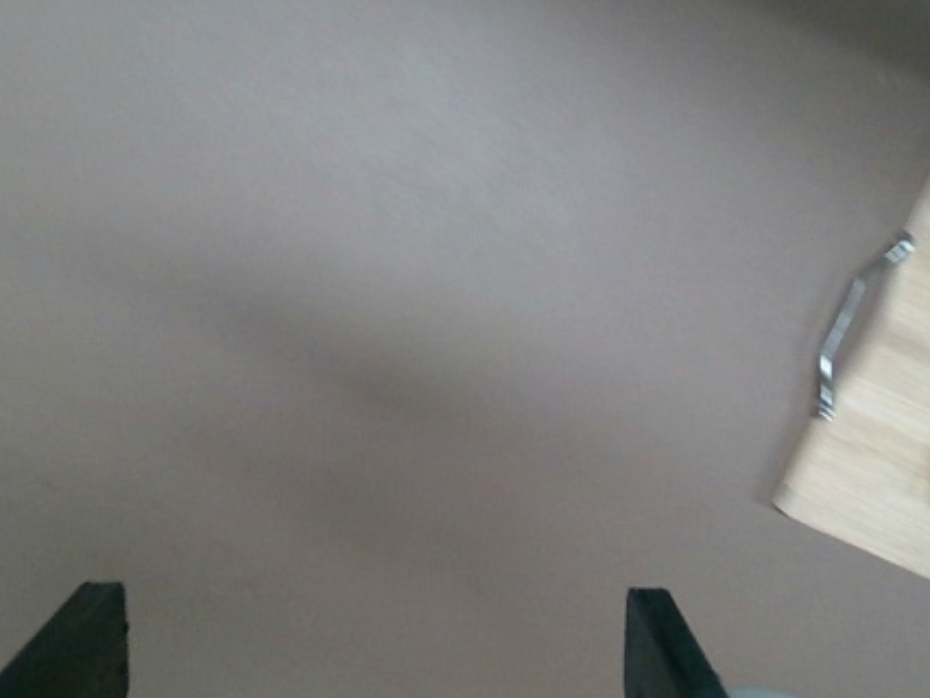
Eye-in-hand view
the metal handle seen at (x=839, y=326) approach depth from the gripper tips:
0.332 meters
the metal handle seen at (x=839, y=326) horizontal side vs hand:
right
